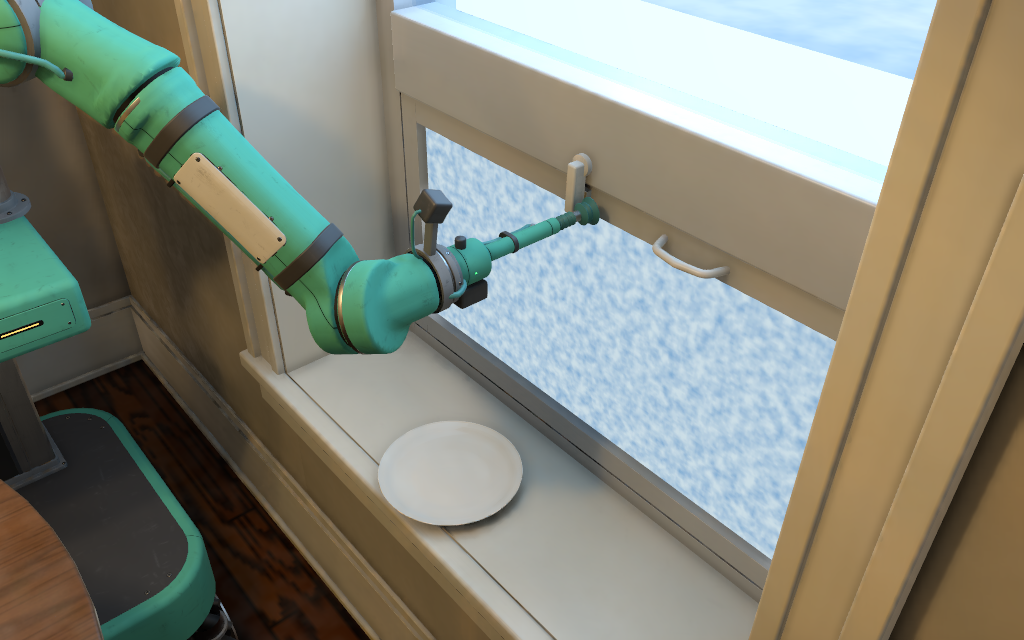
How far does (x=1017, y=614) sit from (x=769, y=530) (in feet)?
1.612

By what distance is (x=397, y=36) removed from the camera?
45.14 inches

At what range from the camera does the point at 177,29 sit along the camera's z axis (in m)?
1.172

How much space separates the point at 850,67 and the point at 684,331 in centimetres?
648.5

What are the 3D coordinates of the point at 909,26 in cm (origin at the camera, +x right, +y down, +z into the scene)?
(370.8, -273.8, 792.0)

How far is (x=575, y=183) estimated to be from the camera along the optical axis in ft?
3.120

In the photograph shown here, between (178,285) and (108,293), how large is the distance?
0.440 metres

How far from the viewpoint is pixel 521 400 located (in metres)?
1.272

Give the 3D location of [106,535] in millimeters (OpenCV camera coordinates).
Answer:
(-641, 341, 1342)

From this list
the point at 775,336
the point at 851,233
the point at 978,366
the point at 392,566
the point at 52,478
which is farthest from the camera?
the point at 52,478

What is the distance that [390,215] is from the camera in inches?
53.62

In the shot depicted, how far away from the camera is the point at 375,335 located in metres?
0.764

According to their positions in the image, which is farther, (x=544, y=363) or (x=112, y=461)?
(x=112, y=461)

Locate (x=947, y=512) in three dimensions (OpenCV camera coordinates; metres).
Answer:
(0.262, 0.116, 0.511)

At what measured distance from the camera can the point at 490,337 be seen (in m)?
1.303

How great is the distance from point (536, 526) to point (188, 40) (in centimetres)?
77.8

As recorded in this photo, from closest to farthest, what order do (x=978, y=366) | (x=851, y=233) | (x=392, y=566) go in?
(x=978, y=366) < (x=851, y=233) < (x=392, y=566)

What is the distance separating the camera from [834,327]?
2.594 feet

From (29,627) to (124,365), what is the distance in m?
1.561

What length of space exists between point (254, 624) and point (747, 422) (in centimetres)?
101.2

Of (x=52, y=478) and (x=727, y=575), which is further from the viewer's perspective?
(x=52, y=478)

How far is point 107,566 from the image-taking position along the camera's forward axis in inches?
50.93

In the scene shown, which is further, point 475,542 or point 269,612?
point 269,612
